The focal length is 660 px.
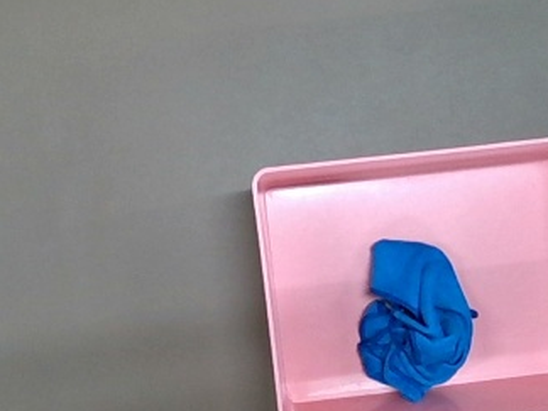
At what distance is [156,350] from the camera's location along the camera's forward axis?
637mm

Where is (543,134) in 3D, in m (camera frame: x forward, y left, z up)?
(0.649, -0.263, 0.068)

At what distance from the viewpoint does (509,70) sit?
25.52 inches

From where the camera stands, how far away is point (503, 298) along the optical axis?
25.45 inches

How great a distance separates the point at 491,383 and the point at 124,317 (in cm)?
37.2

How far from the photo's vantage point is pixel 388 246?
0.630m

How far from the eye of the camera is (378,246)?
0.632 meters

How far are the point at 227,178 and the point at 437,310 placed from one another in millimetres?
235

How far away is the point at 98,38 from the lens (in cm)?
63.8

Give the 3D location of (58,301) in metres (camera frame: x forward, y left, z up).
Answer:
(0.635, 0.212, -0.095)

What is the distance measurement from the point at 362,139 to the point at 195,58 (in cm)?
17.7

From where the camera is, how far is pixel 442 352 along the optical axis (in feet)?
1.940

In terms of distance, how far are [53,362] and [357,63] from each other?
0.416 m

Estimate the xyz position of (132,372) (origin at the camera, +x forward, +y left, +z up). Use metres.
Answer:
(0.636, 0.141, -0.167)

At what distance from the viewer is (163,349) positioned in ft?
2.089

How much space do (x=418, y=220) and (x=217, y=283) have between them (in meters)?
0.206

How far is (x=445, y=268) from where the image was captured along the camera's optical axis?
62.1cm

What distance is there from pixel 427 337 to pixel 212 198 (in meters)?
0.241
